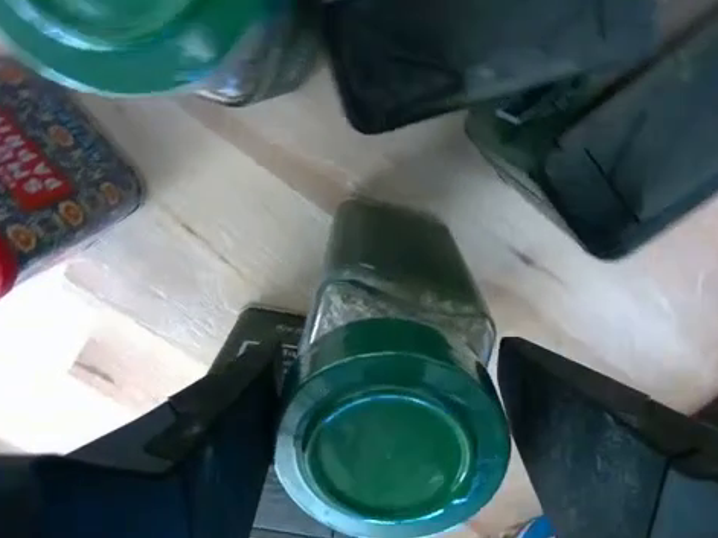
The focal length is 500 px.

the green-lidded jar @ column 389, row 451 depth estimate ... 8.0 centimetres
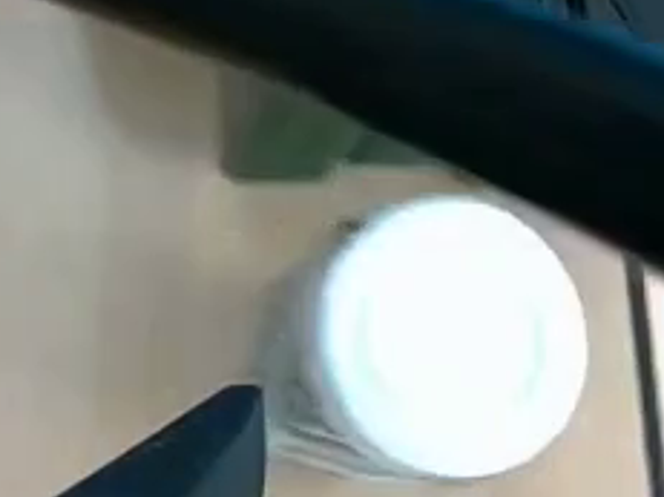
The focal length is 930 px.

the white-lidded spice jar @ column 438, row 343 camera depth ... 14.3 centimetres
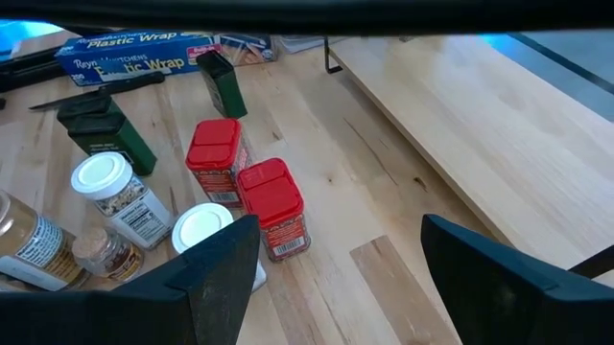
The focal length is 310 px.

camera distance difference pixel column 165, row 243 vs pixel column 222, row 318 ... 25.9 centimetres
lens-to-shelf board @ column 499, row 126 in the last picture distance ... 34.6 centimetres
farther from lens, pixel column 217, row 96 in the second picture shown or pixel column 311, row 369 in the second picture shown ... Pixel column 217, row 96 in the second picture shown
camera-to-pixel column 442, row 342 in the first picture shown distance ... 8.4 centimetres
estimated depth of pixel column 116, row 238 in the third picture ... 28.7 centimetres
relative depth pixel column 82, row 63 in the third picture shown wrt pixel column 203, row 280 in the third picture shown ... 43.2 centimetres
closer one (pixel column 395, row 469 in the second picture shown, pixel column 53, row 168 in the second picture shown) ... Pixel column 395, row 469 in the second picture shown
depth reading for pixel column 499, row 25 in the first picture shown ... 8.5 centimetres
